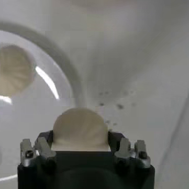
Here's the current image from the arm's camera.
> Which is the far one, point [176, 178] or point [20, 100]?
Point [176, 178], I'd say.
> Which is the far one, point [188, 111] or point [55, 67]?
Point [188, 111], I'd say.
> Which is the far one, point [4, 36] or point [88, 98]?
Point [88, 98], I'd say.
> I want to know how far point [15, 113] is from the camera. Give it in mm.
314 millimetres or so.
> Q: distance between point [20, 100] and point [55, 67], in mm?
That's roughly 92 millimetres.
